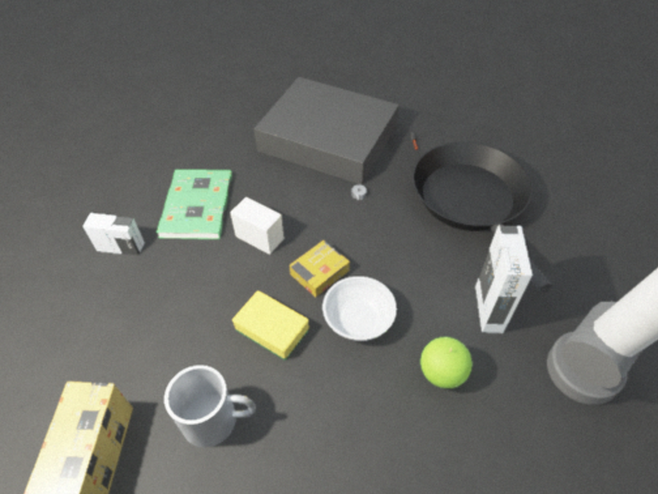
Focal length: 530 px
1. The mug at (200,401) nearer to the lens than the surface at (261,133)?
yes
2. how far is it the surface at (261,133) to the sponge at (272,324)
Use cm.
46.2
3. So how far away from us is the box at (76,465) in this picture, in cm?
69.1
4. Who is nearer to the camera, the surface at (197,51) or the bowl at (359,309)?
bowl at (359,309)
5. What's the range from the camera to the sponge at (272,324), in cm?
88.0
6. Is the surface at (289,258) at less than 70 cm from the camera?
no
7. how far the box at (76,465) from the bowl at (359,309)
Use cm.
48.3
